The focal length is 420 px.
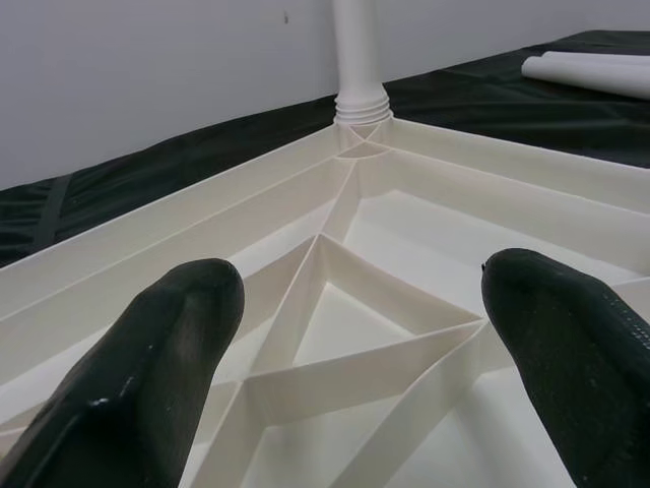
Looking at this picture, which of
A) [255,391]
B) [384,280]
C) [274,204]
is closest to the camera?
[255,391]

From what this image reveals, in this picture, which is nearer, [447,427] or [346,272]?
[447,427]

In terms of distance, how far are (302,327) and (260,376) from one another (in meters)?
0.06

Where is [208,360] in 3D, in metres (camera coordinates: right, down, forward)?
(-0.025, 0.024, 0.085)

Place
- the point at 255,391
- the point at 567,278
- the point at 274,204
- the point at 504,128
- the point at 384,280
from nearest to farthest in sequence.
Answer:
the point at 567,278 < the point at 255,391 < the point at 384,280 < the point at 274,204 < the point at 504,128

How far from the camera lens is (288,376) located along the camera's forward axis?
0.535 feet

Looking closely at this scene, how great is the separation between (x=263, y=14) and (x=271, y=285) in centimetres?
37.7

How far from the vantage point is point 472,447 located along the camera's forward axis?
0.522 ft

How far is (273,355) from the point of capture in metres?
0.19

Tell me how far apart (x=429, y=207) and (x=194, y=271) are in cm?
25.3

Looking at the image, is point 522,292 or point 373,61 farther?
point 373,61

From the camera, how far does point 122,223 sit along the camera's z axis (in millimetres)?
259

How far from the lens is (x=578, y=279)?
7.5 centimetres

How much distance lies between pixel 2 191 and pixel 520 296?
537 millimetres

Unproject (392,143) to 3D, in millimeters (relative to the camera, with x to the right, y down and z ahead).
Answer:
(58, -91, 381)

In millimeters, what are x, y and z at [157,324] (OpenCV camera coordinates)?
(-28, 13, 67)

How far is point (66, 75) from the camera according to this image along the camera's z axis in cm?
42.4

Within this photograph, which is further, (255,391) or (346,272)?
(346,272)

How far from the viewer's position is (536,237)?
0.866 feet

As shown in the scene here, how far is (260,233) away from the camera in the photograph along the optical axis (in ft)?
0.95

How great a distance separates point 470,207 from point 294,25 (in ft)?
1.09

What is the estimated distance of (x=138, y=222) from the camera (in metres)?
0.26

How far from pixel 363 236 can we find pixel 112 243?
0.16 m
